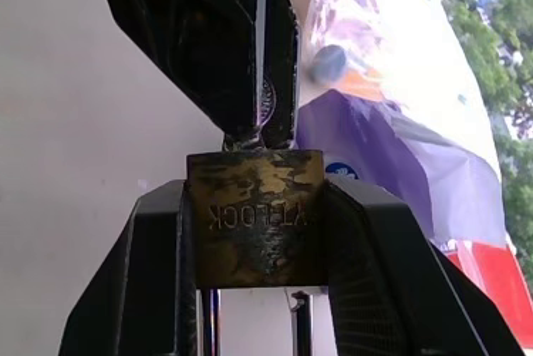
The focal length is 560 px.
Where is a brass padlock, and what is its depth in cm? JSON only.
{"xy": [253, 197], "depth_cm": 9.5}
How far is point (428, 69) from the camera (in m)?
0.463
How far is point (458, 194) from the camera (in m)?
0.320
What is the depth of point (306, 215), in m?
0.095
